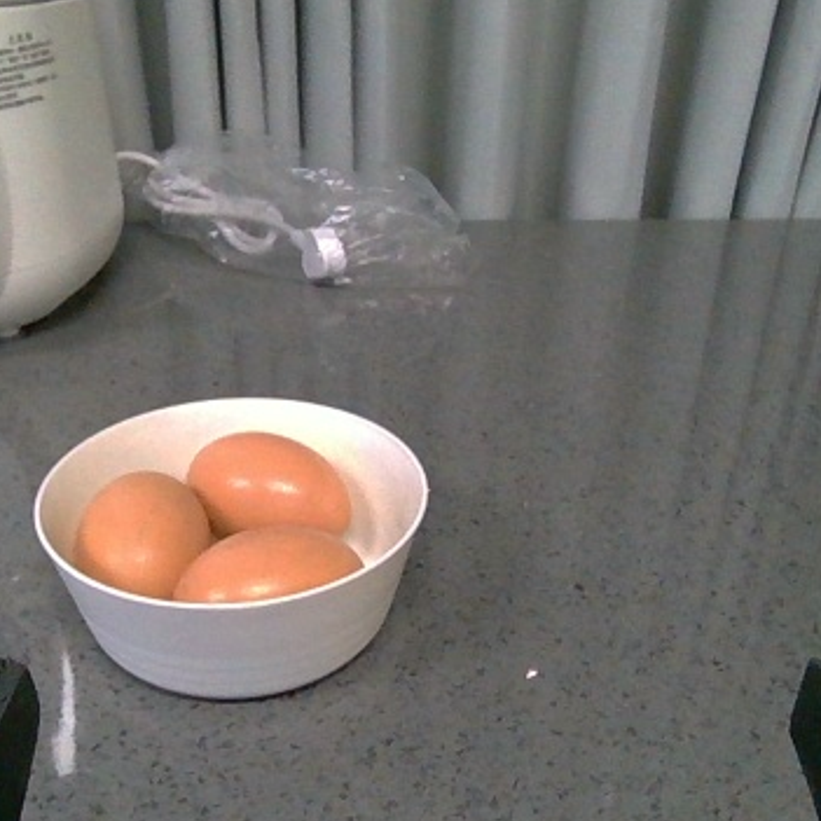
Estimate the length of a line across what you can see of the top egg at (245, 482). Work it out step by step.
Physical span ≈ 5.1 cm
Edges: (188, 484), (342, 480)
Apparent span = √((342 − 188)² + (484 − 480)²) = 154 px
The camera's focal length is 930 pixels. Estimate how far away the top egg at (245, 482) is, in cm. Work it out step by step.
Distance = focal length × physical span ÷ apparent span = 930 × 5.1 ÷ 154 = 30.8 cm
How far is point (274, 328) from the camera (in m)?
0.52
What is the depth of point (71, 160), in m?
0.48
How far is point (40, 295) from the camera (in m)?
0.49
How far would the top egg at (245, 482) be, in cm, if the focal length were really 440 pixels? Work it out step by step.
Distance = focal length × physical span ÷ apparent span = 440 × 5.1 ÷ 154 = 14.6 cm
